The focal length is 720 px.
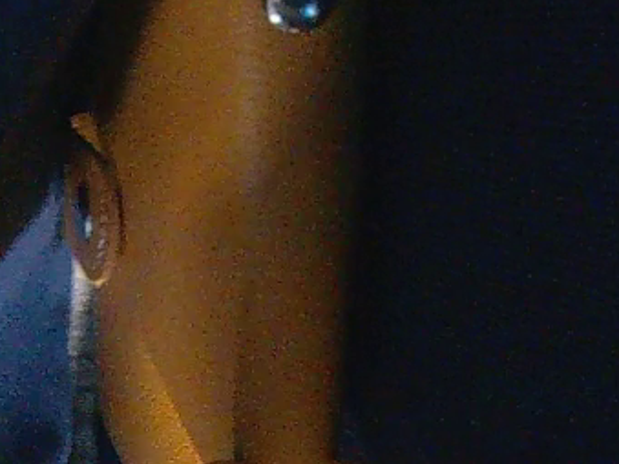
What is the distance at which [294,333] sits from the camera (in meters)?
0.089

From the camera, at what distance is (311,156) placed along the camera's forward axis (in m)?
0.083

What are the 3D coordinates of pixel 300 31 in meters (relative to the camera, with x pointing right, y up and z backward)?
(-0.001, 0.022, -0.079)

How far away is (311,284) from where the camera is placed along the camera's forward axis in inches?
3.47

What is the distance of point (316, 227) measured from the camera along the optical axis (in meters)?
0.086

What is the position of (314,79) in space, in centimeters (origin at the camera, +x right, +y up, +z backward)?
(0.1, 1.7, -8.1)

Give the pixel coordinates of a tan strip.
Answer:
(240, 154)

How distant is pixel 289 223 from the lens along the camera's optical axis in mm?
85

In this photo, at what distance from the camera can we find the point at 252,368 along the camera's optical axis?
9.2cm

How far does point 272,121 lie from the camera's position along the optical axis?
81mm

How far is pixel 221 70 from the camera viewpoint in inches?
3.30
